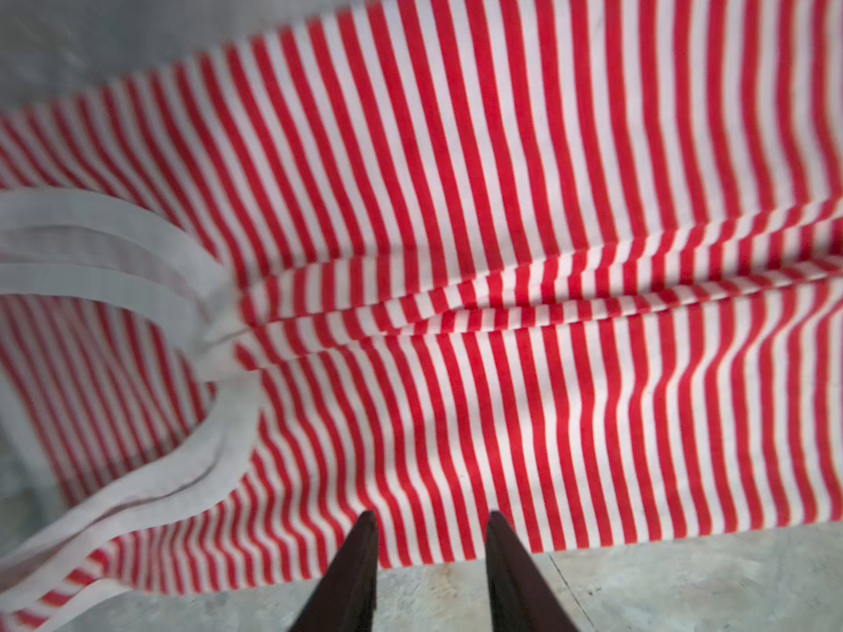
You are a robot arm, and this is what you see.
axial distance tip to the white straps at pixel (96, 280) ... 0.080 meters
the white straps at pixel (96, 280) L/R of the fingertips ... Left
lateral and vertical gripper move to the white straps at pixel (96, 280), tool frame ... Left by 0.144 meters, up by 0.034 meters
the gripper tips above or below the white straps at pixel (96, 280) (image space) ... Below
